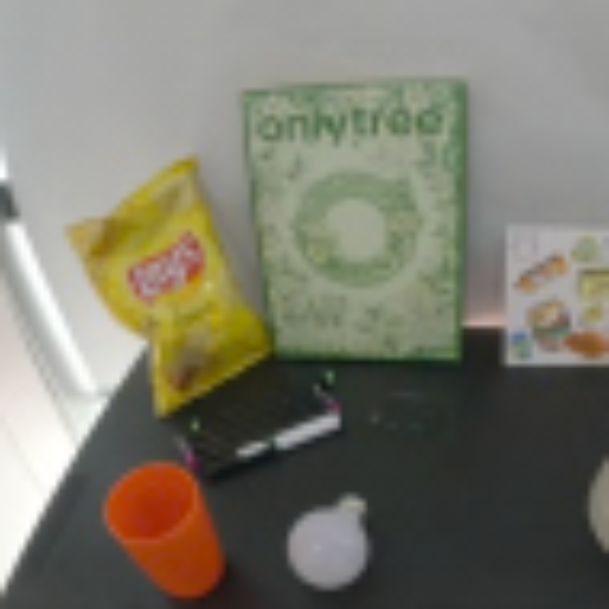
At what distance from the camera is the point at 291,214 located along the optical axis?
0.55 metres

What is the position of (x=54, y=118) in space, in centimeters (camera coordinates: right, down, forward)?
(-30.1, -21.8, 58.4)

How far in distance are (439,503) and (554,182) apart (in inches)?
12.83

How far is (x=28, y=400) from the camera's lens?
0.70m

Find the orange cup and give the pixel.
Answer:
(163, 528)

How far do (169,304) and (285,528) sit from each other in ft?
0.81

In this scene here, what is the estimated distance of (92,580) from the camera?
0.41 m

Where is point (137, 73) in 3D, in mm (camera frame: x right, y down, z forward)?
(-184, -241, 537)

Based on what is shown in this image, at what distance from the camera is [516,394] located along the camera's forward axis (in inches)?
20.59

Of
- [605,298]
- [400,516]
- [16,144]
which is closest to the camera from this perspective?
[400,516]

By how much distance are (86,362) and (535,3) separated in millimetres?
735

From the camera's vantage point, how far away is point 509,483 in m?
0.43

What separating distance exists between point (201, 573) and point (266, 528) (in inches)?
3.02

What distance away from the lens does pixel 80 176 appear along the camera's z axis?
621mm

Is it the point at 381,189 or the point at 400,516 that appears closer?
the point at 400,516

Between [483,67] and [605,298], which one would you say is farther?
[605,298]

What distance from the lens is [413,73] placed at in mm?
480

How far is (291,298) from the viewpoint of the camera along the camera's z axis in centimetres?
59.3
